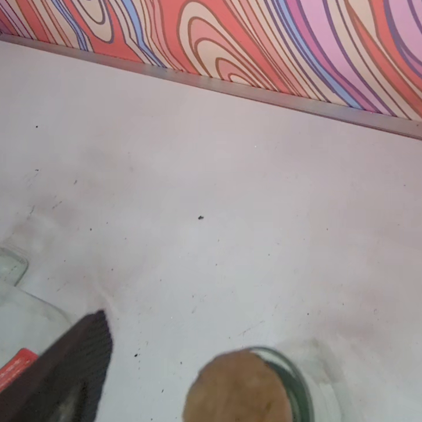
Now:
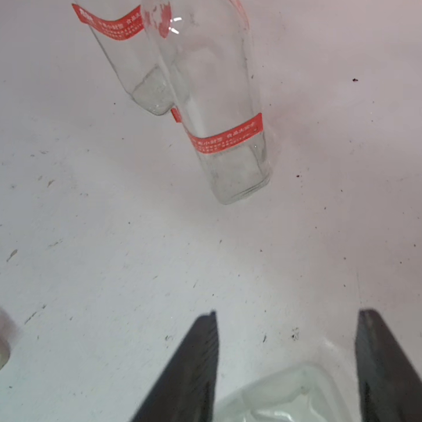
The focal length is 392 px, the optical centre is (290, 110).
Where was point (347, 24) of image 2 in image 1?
[196, 151]
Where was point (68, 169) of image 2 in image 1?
out of view
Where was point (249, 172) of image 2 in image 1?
hidden
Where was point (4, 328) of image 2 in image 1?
out of view
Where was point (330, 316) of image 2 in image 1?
out of view
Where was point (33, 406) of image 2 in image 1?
out of view
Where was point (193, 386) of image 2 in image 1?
on the gripper
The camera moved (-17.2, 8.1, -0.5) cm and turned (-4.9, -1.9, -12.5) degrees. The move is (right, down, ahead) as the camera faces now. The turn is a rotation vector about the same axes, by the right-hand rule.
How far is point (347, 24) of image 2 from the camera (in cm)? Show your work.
In image 1: (196, 151)
Lens distortion: small, but non-square pixels can throw off triangulation
Depth by eye: about 48.2 cm
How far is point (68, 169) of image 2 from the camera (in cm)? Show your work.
In image 1: out of view, so can't triangulate
Depth by eye: about 38.3 cm
